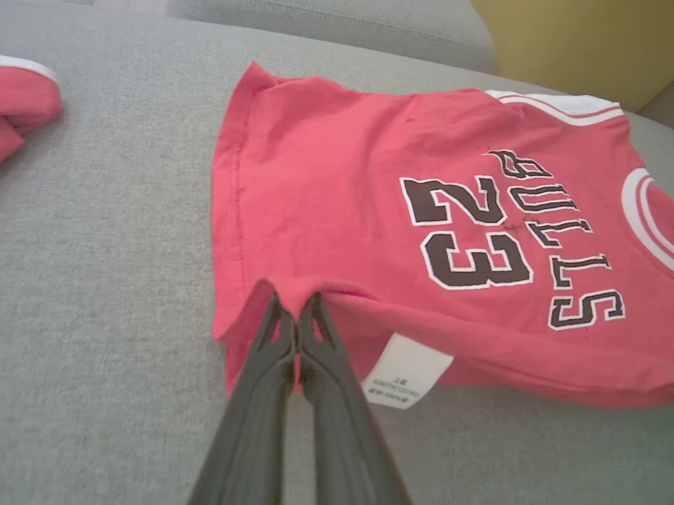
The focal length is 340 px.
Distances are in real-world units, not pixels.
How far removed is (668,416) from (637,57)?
64.8 centimetres

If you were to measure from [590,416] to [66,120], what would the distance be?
1.267 ft

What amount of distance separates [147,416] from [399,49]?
0.616 meters

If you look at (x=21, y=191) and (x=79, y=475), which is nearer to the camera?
(x=79, y=475)

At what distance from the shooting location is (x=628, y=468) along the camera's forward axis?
0.716 ft

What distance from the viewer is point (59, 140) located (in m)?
0.196

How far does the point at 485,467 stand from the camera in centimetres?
18.6

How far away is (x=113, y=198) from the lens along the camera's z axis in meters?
0.185

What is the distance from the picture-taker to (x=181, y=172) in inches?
8.23

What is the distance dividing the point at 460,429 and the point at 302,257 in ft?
0.418

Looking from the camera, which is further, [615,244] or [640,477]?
[615,244]

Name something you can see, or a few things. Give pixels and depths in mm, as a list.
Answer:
- white care label [405, 372]: 133 mm

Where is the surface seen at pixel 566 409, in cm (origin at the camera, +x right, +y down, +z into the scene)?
(14.0, 9.7, 21.7)

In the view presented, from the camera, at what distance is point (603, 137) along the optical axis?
1.192 ft

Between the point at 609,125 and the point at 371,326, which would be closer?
the point at 371,326

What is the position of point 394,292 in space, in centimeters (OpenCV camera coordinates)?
(3.3, 2.3, 20.4)

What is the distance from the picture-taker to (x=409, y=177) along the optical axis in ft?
0.856

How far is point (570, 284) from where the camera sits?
0.257 m
